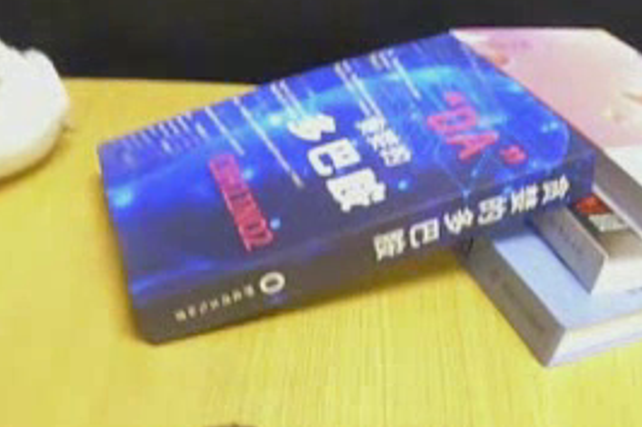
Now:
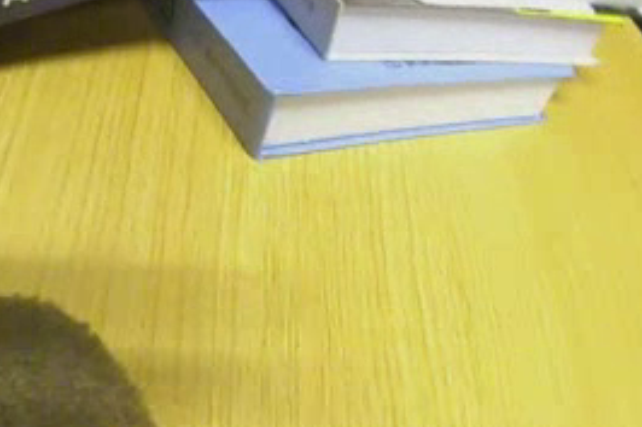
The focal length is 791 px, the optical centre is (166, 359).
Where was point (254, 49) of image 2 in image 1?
[545, 289]
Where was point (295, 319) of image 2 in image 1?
out of view
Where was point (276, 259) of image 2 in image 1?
out of view
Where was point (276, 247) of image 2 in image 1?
out of view
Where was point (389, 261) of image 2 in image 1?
out of view
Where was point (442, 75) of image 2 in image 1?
out of view
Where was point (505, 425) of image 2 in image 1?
out of view
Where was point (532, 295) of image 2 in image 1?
out of view
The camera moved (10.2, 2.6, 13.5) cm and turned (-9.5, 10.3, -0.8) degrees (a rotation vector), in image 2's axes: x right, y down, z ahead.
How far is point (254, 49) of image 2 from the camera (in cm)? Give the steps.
In image 1: (545, 289)
Lens distortion: too large to triangulate
Depth by eye ≈ 27.9 cm
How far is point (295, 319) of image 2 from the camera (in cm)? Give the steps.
In image 1: out of view, so can't triangulate
Depth by eye ≈ 25.3 cm
